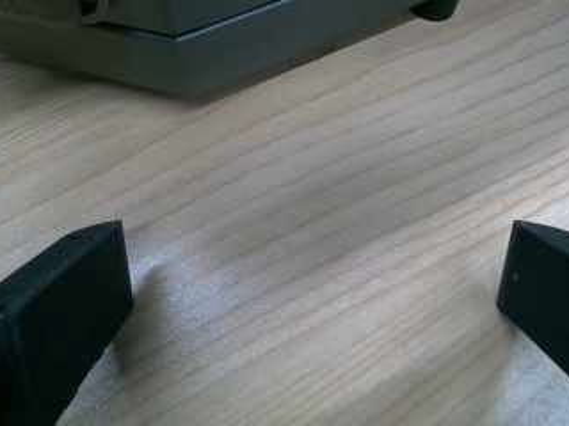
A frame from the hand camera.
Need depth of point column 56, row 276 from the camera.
7.1 cm

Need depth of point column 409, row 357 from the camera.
12.2 cm

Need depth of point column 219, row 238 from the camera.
14.4 cm

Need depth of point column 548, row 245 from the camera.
8.0 cm

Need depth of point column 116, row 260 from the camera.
9.2 cm

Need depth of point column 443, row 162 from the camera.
16.0 cm

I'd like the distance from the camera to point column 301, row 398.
11.6 cm

